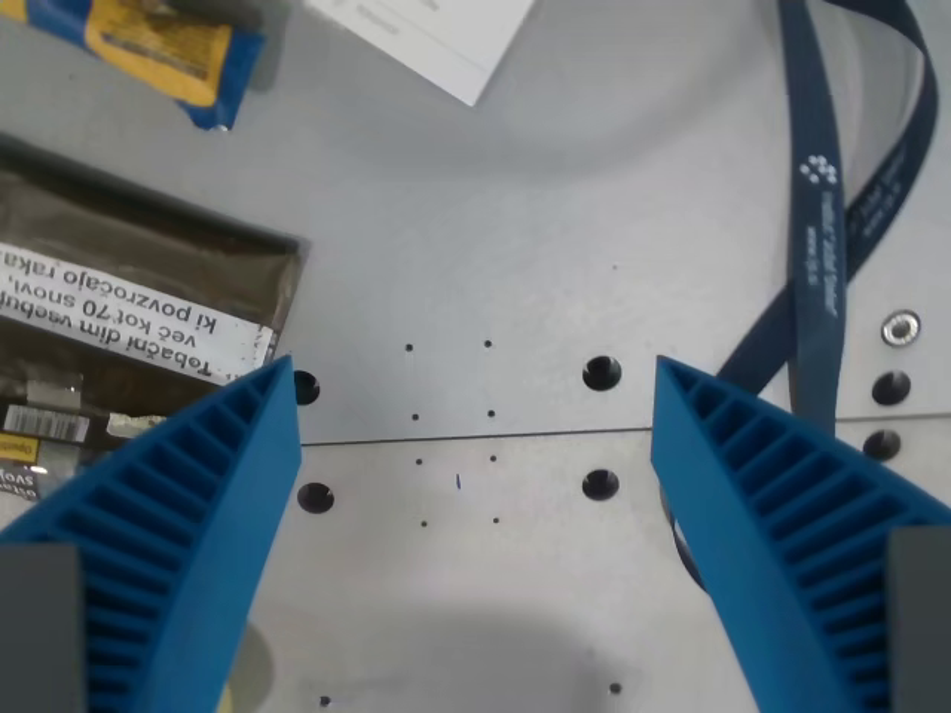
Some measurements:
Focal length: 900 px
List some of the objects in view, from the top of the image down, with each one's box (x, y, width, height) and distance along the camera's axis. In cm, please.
1. yellow blue snack wrapper: [0, 0, 263, 129]; 33.0 cm
2. dark blue lanyard: [718, 0, 220, 432]; 39.6 cm
3. brown tobacco pouch: [0, 140, 303, 276]; 39.2 cm
4. white paper card: [0, 245, 272, 140]; 39.5 cm

